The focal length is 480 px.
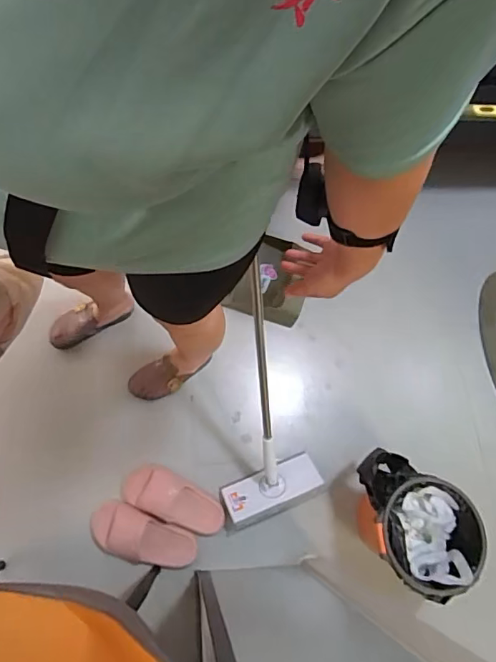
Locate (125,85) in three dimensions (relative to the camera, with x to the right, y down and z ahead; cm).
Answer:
(-4.6, -9.3, 17.1)

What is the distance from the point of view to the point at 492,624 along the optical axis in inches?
48.45

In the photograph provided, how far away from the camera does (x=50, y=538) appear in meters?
1.408

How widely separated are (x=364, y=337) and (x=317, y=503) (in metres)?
0.482

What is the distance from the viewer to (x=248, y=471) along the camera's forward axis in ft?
4.263

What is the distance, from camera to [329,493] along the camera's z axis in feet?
4.311

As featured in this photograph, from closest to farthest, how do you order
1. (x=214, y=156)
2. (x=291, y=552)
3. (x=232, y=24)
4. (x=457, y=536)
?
(x=232, y=24) → (x=214, y=156) → (x=457, y=536) → (x=291, y=552)

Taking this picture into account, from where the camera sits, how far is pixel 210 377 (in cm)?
134.5

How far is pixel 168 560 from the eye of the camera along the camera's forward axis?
1.182 m

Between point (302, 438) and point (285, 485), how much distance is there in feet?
0.443

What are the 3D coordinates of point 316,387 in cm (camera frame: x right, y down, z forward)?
(18.8, 15.5, 138.8)

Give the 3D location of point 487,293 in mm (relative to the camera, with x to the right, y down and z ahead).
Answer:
(726, -120, 1521)

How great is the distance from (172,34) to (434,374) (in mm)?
1451

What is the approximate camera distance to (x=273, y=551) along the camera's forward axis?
1258 mm

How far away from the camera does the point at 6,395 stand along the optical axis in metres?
1.452

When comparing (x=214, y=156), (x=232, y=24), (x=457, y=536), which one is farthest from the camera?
(x=457, y=536)

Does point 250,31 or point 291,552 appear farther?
point 291,552

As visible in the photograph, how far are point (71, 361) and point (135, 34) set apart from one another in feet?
5.010

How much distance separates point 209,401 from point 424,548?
60.3cm

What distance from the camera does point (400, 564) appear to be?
41.68 inches

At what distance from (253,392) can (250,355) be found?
0.326 ft

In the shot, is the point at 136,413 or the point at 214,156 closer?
the point at 214,156
